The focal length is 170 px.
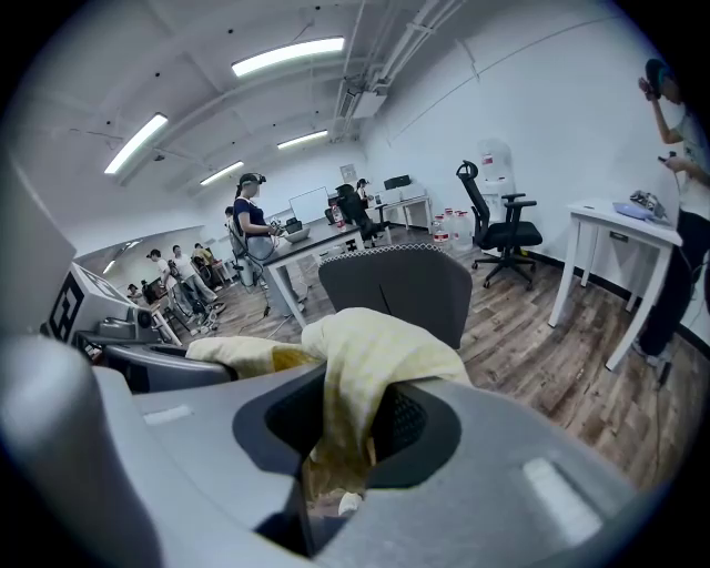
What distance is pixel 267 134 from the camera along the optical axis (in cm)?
306.2

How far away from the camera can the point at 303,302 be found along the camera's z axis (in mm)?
2065

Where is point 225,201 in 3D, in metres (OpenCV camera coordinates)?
(-3.807, -2.397, 4.060)

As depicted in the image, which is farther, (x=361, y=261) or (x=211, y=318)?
(x=211, y=318)

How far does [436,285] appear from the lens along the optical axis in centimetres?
33.3

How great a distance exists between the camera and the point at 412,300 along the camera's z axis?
378mm

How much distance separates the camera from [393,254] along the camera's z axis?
1.039 feet

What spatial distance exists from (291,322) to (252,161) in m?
4.878

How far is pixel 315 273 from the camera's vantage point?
114.43 inches

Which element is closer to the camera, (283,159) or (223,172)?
(223,172)

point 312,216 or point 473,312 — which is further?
point 312,216

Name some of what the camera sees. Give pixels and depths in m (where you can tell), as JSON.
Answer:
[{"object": "garment", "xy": [366, 367]}, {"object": "chair", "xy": [399, 290], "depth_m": 0.368}]

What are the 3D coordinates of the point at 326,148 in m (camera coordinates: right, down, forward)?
(-0.771, -3.965, 4.210)

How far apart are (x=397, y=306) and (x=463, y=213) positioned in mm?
2153

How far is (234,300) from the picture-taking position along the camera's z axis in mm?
3017

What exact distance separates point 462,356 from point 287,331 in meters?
1.497

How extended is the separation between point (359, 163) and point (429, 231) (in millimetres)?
3415

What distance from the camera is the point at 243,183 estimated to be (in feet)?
4.350
